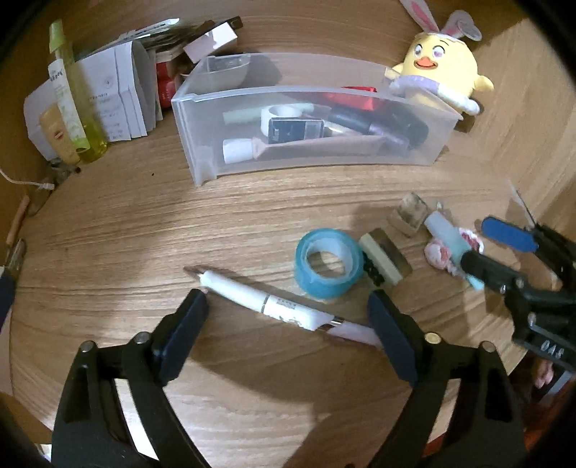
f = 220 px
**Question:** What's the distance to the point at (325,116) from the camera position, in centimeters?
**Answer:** The depth is 14.6 centimeters.

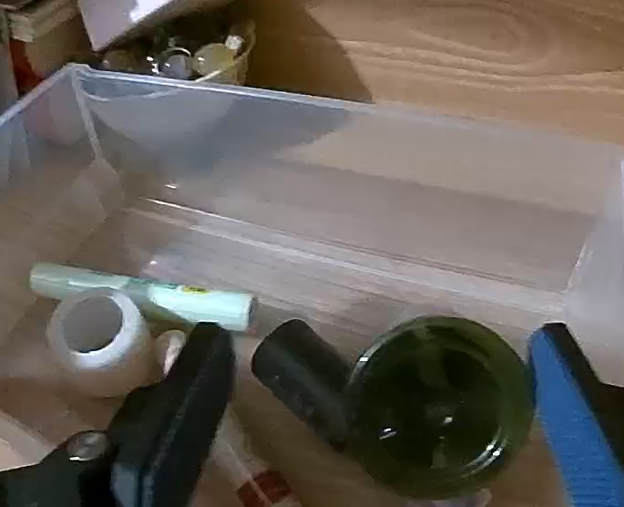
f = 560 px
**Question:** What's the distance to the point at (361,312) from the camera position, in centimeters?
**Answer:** The depth is 23.3 centimeters.

